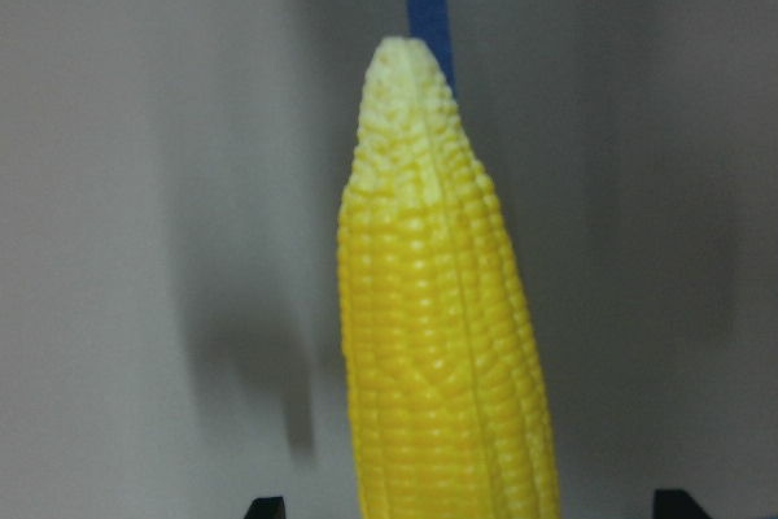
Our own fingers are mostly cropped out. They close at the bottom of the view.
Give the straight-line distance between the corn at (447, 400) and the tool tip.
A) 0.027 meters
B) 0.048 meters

B

